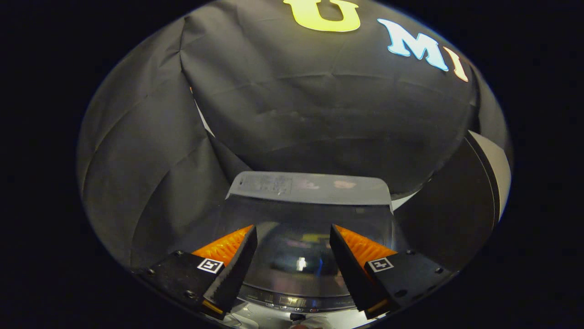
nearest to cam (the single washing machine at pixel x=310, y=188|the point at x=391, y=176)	single washing machine at pixel x=310, y=188
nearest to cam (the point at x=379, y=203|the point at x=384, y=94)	point at x=379, y=203
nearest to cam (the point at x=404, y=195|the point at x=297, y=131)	point at x=297, y=131
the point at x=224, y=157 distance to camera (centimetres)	64.6
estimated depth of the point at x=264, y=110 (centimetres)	58.9
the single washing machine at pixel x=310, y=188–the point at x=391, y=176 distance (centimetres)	85.0
